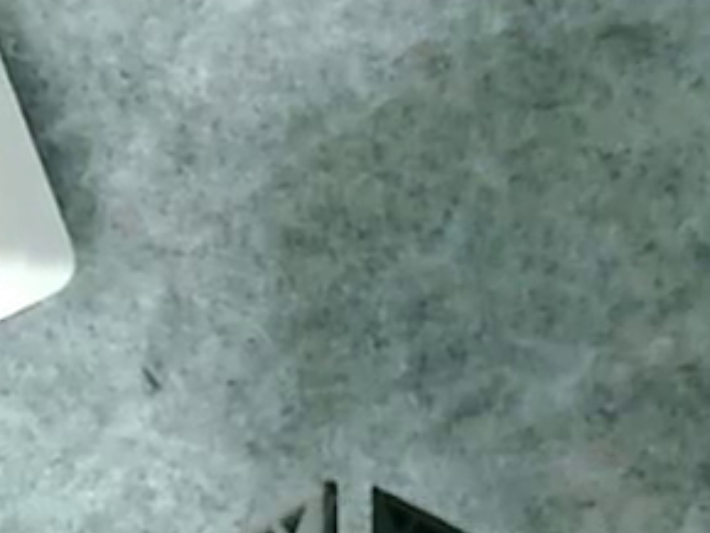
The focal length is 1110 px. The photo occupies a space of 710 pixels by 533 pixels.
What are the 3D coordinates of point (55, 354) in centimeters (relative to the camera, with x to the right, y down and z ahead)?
(-4.0, 1.2, 15.2)

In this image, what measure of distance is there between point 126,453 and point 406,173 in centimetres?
5.3

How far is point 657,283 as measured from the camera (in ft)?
0.428

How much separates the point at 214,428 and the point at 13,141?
4.3 centimetres

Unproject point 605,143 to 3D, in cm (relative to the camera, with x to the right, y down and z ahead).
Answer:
(3.0, -1.5, 13.1)

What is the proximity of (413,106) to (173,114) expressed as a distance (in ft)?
0.102

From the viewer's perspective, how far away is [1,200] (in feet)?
0.434

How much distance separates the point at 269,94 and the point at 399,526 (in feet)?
0.187

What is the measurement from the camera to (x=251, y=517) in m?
0.145

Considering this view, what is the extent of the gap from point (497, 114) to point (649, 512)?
0.171 feet

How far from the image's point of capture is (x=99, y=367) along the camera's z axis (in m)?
0.150

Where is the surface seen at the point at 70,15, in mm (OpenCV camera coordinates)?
(-36, -31, 149)

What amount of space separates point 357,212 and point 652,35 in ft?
0.135

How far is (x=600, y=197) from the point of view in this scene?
132mm

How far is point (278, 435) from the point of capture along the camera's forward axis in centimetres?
14.4

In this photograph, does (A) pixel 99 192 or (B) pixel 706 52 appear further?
(A) pixel 99 192

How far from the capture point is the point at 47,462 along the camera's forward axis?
0.501 ft

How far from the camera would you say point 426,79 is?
0.137 metres

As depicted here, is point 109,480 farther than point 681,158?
Yes

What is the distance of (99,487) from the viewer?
0.495ft
